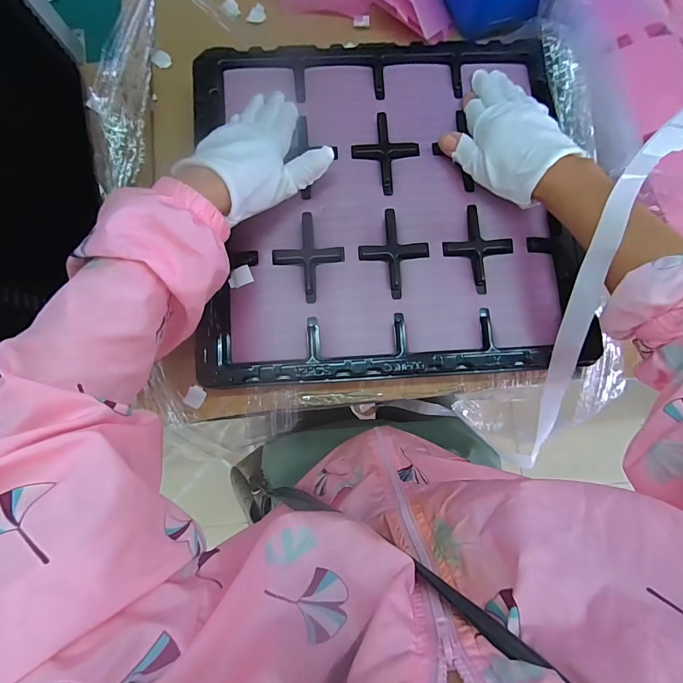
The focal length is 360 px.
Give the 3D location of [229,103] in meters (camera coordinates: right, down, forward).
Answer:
(-0.114, -0.241, 0.363)

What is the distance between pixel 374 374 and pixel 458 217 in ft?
0.582

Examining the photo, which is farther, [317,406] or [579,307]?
[317,406]

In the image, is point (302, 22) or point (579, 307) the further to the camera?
point (302, 22)

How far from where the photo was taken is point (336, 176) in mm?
355

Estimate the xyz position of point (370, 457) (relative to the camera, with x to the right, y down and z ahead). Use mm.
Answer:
(36, 144, 447)

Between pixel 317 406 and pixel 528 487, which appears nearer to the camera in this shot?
pixel 528 487

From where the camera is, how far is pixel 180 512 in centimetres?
22.5

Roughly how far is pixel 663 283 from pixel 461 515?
0.216m

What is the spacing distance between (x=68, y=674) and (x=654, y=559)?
0.271m

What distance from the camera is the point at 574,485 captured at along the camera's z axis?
24.0 cm

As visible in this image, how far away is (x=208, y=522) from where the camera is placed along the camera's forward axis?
3.416ft

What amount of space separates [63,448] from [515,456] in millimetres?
568

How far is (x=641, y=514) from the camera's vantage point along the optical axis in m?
0.205

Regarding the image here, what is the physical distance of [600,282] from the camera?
282 millimetres

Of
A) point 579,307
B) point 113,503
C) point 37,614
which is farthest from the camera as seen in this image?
point 579,307

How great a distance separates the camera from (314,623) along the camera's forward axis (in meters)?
0.199

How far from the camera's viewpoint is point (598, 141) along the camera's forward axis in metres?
0.330

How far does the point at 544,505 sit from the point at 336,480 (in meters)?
0.244

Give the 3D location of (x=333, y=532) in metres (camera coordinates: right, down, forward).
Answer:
(-0.006, 0.136, 0.255)

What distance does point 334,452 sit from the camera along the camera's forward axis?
483mm

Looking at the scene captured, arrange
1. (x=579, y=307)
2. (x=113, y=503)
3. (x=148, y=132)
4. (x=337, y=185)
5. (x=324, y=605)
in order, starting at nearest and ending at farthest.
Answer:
(x=113, y=503), (x=324, y=605), (x=579, y=307), (x=337, y=185), (x=148, y=132)

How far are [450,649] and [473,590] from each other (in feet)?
0.201
